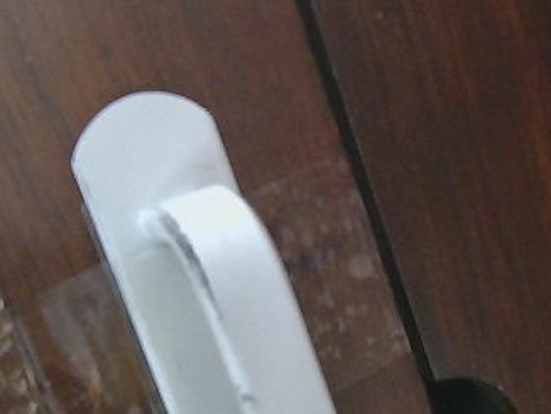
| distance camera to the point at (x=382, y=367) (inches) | 6.9 |
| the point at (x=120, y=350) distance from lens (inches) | 6.1 |
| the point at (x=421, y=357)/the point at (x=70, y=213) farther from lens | point at (x=421, y=357) |
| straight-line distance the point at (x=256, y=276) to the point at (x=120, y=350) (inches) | 1.5 |
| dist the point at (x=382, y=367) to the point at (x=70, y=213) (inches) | 3.0 |
